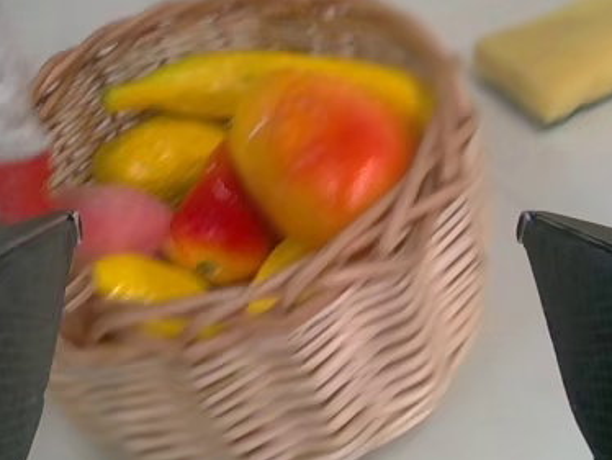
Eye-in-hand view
true distance the spot at x=571, y=243 to the spot at x=303, y=190: 5.1 inches.
Distance (the spot at x=164, y=352, the spot at x=283, y=323): 1.3 inches.
distance from camera to the spot at x=172, y=13: 11.7 inches.
range to the spot at x=571, y=243: 3.5 inches.
shallower of the spot at x=303, y=190 and the spot at x=283, y=323: The spot at x=283, y=323.
proximity winner the spot at x=403, y=364 vs the spot at x=164, y=352: The spot at x=164, y=352.
true distance the spot at x=403, y=364 to the spot at x=172, y=13: 7.7 inches.
